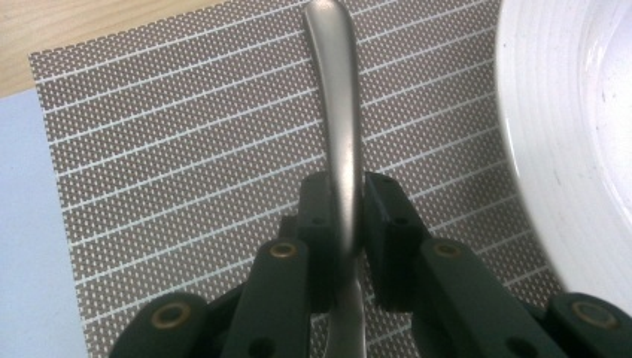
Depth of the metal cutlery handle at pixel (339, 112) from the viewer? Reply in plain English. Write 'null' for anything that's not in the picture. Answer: 104 mm or so.
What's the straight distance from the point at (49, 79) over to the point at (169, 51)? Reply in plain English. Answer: About 45 mm, straight-line.
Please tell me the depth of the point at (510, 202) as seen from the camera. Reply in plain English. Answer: Estimated at 112 mm.
